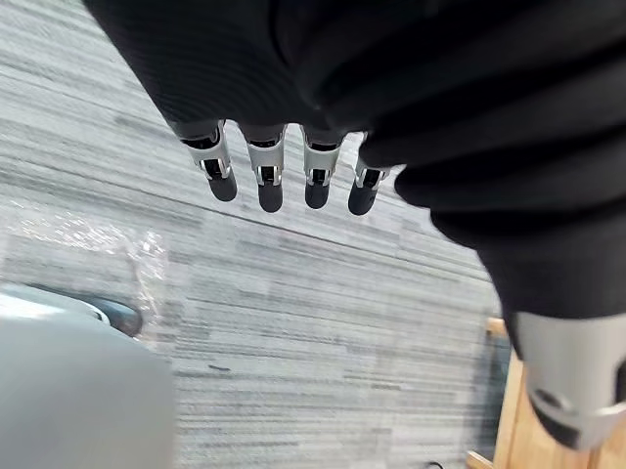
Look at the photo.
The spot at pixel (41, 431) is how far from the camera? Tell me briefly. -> The distance between the lens and the spot at pixel (41, 431) is 19.0 centimetres.
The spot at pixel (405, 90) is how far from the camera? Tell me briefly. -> The distance between the lens and the spot at pixel (405, 90) is 4.8 centimetres.
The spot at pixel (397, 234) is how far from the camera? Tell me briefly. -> The distance between the lens and the spot at pixel (397, 234) is 74.4 centimetres.
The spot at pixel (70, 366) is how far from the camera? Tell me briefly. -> The distance between the lens and the spot at pixel (70, 366) is 21.8 centimetres.
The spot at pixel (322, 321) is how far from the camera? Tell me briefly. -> The distance between the lens and the spot at pixel (322, 321) is 66.1 centimetres.
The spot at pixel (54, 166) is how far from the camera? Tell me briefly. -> The distance between the lens and the spot at pixel (54, 166) is 48.1 centimetres.
